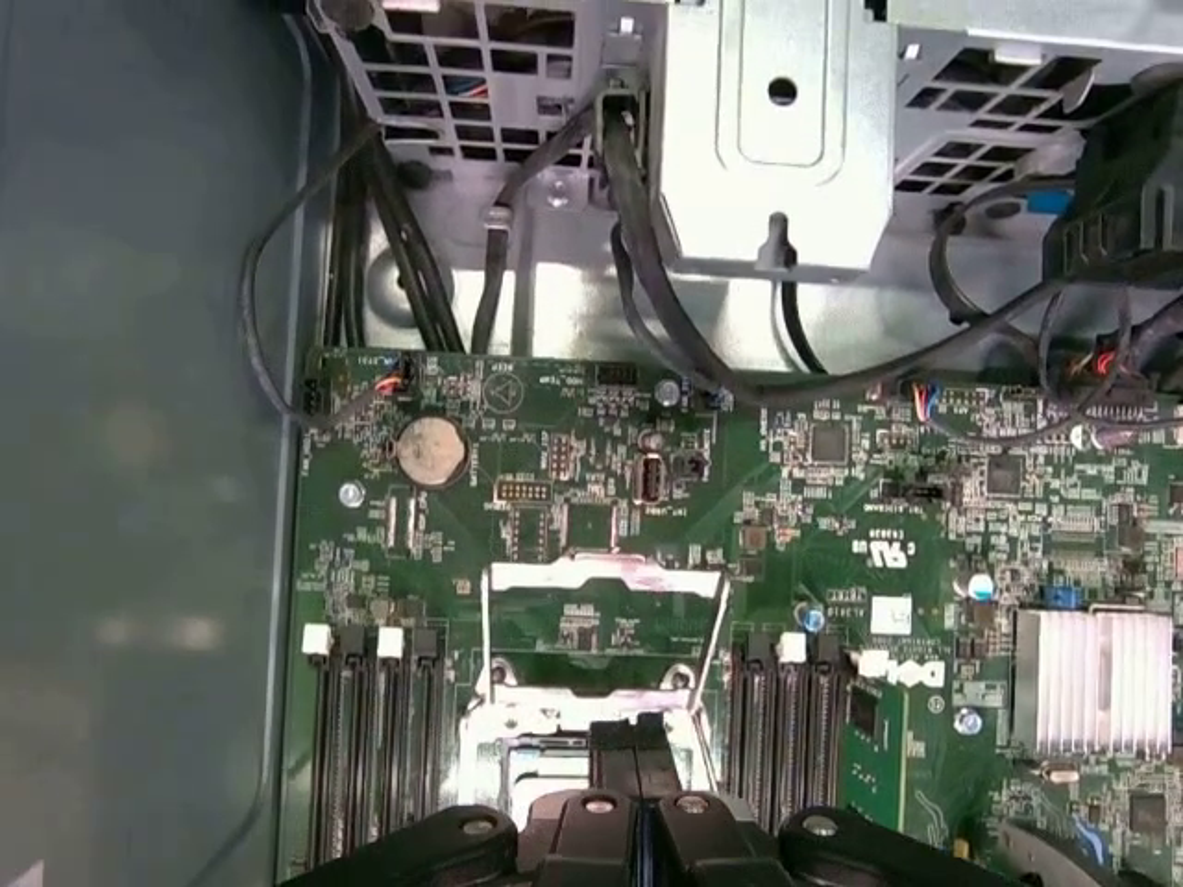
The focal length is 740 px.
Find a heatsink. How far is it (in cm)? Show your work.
Position in the image: (1091, 669)
Edge pixels: (1092, 752), (1094, 611)
Span in the image = sqrt((1094 - 1092)^2 + (752 - 611)^2) = 141 px
Actual span: about 4.3 cm
Depth = focal length * actual span / span in the image = 740 * 4.3 / 141 = 22.6 cm
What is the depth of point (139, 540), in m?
0.14
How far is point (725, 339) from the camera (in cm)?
24.3
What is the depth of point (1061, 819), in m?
0.23
